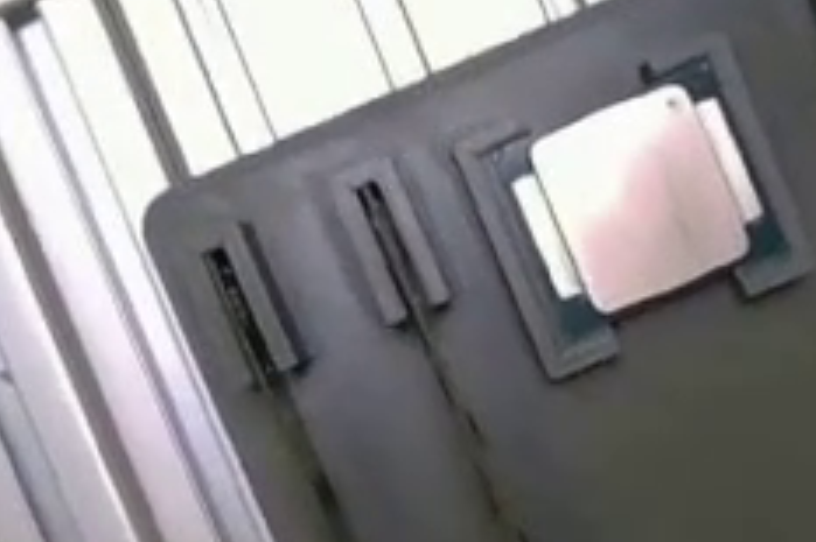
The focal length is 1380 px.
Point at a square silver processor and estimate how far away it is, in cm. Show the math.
Location: (639, 204)
Edge pixels: (536, 241), (740, 157)
Apparent size = √((740 - 536)² + (241 - 157)²) = 221 px
Physical size ≈ 4.9 cm
Distance = focal length · physical size / apparent size = 1380 · 4.9 / 221 = 30.6 cm
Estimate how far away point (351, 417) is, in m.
0.321
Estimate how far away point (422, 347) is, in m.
0.319
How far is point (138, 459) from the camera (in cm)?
33.2
